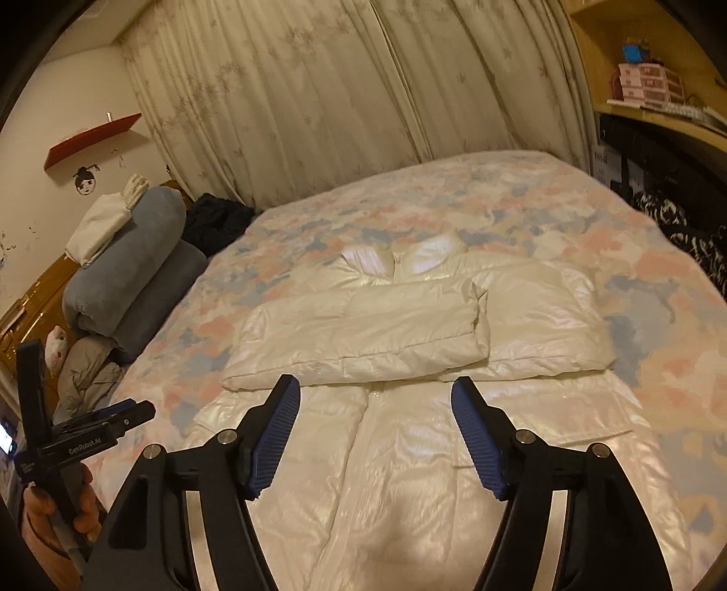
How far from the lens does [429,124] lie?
4.331ft

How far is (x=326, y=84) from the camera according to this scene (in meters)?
1.224

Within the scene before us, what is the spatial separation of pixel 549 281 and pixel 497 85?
56.54 inches

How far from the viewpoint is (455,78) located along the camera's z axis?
1094mm

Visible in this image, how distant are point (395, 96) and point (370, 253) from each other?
1.237 m

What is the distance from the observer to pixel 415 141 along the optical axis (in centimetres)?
140.0

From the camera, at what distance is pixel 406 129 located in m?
1.359

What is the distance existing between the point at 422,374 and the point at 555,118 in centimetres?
166.2

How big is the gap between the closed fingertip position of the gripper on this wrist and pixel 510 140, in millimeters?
1742

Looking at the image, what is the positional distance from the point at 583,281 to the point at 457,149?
1.355m

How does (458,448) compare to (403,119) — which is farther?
(403,119)

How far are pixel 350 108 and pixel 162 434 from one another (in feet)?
5.614

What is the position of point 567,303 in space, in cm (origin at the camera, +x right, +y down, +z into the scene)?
(30.8, -0.8, 34.9)

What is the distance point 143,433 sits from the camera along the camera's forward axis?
420mm

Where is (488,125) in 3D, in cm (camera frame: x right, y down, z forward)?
(70.1, -105.2, 124.1)

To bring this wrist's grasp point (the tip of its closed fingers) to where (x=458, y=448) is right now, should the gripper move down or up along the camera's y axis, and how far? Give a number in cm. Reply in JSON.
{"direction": "down", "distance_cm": 11.8}

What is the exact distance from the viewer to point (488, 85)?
1074 millimetres

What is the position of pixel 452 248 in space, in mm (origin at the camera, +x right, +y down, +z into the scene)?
(191, -134, 592)

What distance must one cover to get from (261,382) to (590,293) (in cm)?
57.0

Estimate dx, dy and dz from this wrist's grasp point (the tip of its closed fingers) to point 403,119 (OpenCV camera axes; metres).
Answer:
(0.209, -1.114, 1.193)

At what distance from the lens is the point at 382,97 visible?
4.082ft

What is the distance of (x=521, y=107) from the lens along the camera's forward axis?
1.067 metres
